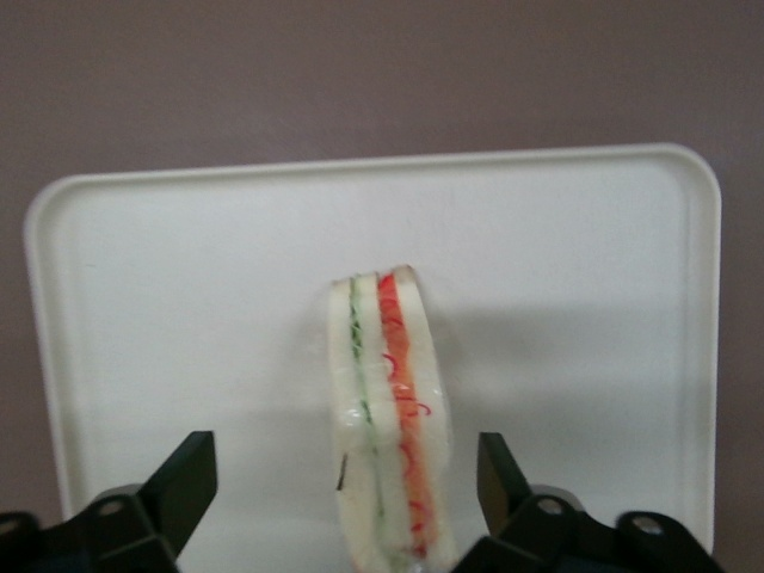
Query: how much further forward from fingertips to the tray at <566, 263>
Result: About 11.1 cm
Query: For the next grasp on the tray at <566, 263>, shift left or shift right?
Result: Right
